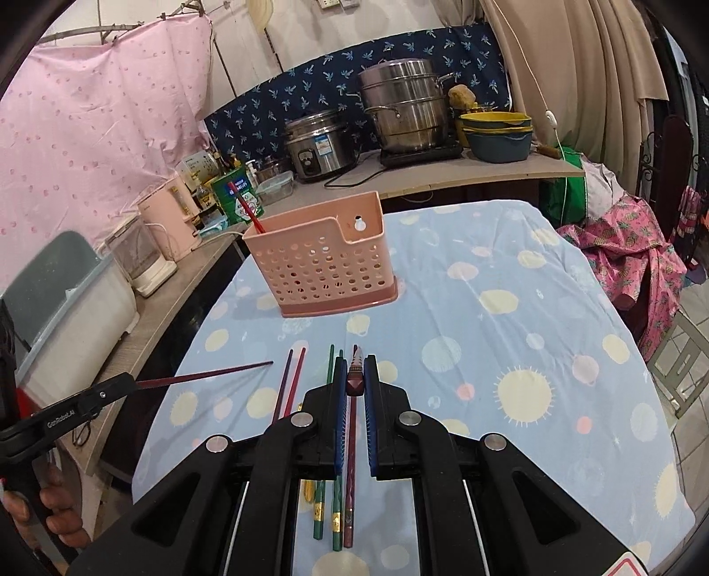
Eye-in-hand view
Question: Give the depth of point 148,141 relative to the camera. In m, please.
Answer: Roughly 0.751 m from the viewpoint.

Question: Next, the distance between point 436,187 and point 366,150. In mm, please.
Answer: I get 673 mm.

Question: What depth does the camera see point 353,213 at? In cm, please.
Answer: Somewhere near 36.8 cm.

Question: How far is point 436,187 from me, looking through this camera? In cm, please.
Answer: The camera is 65.2 cm from point 436,187.

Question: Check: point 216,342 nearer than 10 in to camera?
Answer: No

